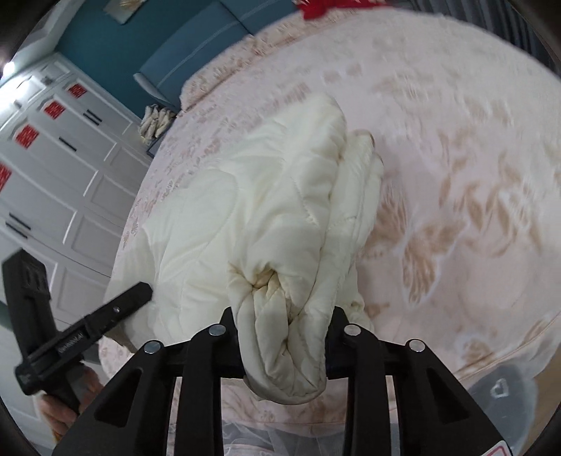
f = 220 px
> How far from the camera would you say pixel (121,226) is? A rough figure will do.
Pixel (121,226) lies at roughly 131 centimeters from the camera.
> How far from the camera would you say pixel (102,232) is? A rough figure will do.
Pixel (102,232) lies at roughly 115 centimeters from the camera.
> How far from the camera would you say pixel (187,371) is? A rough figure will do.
Pixel (187,371) lies at roughly 5 centimeters from the camera.
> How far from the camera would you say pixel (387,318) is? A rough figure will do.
Pixel (387,318) lies at roughly 17 centimeters from the camera.
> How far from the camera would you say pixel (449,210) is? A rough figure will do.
Pixel (449,210) lies at roughly 18 centimeters from the camera.
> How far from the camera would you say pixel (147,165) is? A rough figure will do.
Pixel (147,165) lies at roughly 172 centimeters from the camera.
